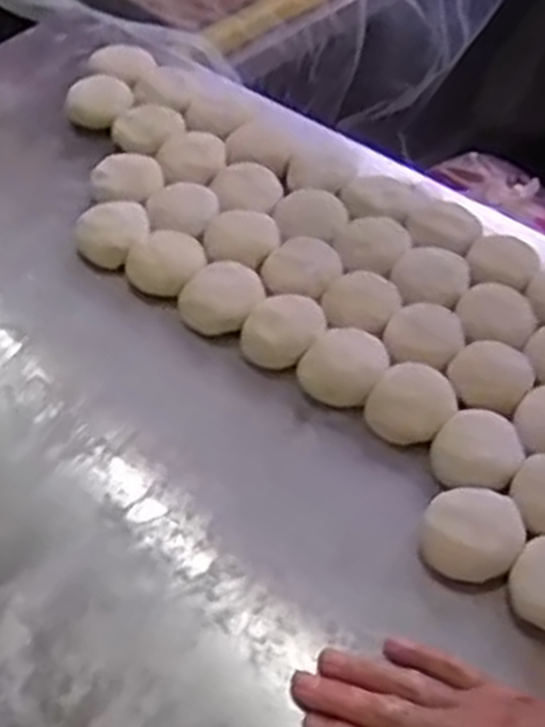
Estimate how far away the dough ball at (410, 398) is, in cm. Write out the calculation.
Opposite edges: (439, 371), (380, 437)
True size ≈ 5.8 cm
Size in the image = √((439 - 380)² + (437 - 371)²) = 89 px
Focal length ≈ 1000 px
Depth = focal length × true size / size in the image = 1000 × 5.8 / 89 = 65.2 cm
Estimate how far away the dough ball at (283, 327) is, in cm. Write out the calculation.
Opposite edges: (241, 327), (326, 327)
True size ≈ 5.9 cm
Size in the image = 326 - 241 = 85 px
Depth = focal length × true size / size in the image = 1000 × 5.9 / 85 = 69.4 cm
